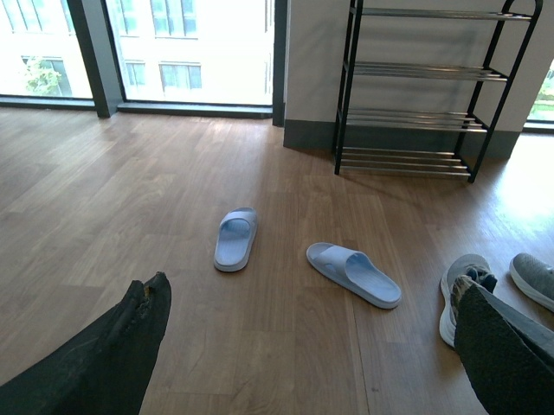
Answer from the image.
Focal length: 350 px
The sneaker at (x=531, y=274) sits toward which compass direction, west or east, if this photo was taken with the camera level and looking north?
east
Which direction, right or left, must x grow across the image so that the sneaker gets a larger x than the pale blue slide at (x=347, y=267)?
right
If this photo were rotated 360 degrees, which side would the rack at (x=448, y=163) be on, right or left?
right
